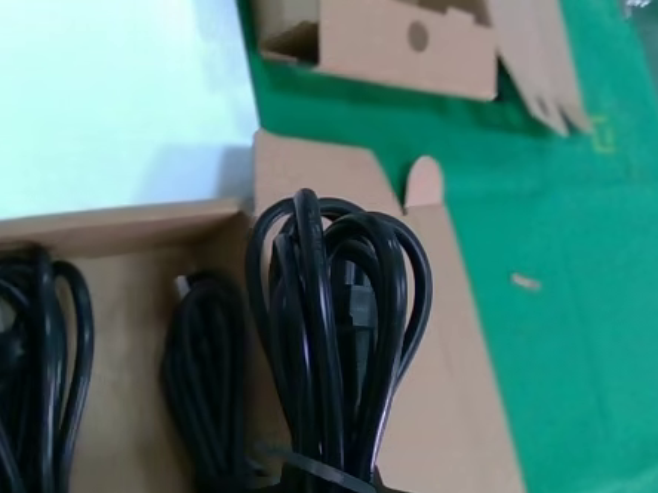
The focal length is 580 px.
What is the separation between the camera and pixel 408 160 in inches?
17.26

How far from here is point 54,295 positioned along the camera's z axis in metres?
0.221

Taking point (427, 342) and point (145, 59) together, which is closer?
point (145, 59)

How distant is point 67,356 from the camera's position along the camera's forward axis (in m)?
0.226

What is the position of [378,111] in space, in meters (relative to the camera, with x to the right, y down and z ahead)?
(0.036, -0.098, 0.429)

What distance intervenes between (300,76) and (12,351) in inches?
9.92

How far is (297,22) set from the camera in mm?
338

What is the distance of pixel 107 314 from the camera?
263 mm

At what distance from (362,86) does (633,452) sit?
0.407 m

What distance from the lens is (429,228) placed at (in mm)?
431

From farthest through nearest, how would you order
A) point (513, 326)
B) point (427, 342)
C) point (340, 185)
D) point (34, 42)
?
point (513, 326), point (427, 342), point (340, 185), point (34, 42)

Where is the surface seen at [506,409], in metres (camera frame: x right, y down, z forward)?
(0.134, 0.124, 0.442)

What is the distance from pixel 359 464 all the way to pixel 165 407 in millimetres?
164

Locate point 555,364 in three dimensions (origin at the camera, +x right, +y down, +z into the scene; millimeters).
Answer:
(189, 100, 491)

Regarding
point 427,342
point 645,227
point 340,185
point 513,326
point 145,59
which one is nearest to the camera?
point 145,59

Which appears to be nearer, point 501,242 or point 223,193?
point 223,193

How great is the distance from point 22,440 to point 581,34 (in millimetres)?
665

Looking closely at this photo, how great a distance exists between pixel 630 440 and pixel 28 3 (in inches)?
22.51

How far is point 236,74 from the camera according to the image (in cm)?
35.0

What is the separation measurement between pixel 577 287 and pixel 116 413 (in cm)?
42.8

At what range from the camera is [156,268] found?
284mm

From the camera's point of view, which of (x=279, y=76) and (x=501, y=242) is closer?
(x=279, y=76)

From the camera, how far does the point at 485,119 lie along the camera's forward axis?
512 mm
